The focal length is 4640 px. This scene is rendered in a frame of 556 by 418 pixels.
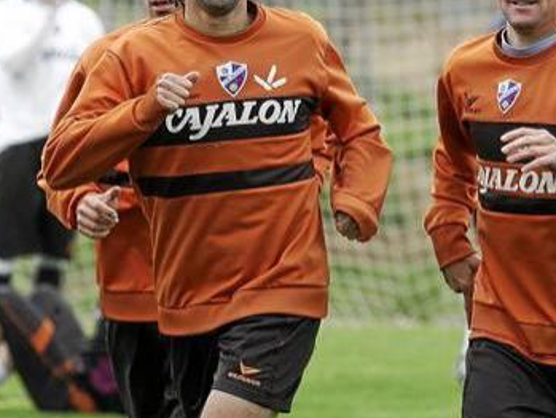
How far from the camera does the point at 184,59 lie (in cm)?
1325

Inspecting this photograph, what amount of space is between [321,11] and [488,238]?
2198cm

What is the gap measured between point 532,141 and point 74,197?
93.9 inches

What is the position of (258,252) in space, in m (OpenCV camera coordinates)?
(-0.05, 0.12, 13.13)

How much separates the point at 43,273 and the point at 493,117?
516 inches

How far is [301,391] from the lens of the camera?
82.7 feet

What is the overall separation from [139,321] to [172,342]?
992 millimetres

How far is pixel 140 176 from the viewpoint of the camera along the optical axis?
43.7 feet

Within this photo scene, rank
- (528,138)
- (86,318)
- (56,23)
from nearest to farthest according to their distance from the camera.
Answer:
(528,138), (56,23), (86,318)

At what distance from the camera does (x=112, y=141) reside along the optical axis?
12.8m

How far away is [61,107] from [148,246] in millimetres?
790

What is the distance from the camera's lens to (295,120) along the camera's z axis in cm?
1334

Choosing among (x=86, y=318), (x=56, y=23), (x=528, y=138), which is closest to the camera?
(x=528, y=138)

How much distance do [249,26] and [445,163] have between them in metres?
0.98

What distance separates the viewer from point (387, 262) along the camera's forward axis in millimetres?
34478

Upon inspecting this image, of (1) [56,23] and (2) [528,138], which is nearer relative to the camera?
(2) [528,138]

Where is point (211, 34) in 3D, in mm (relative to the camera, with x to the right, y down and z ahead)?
(-193, -502, 13366)

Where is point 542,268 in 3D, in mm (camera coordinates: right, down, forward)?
(748, 169, 13148)

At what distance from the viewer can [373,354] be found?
28679 millimetres

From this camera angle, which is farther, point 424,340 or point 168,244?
point 424,340

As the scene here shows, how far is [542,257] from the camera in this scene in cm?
1311

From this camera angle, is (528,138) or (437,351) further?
(437,351)

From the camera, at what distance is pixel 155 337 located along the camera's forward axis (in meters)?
14.5
